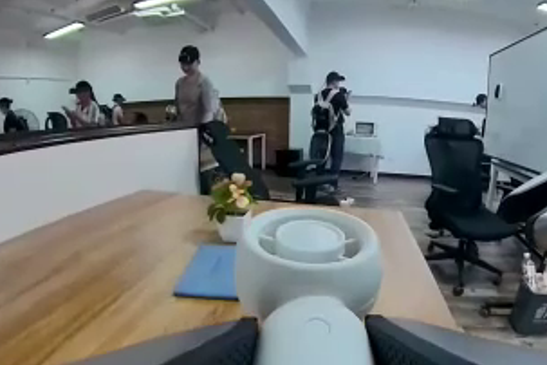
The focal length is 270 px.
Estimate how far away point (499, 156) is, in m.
1.901
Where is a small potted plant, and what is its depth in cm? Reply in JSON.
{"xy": [230, 205], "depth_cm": 58.2}
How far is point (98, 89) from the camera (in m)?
5.057
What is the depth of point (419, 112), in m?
4.404
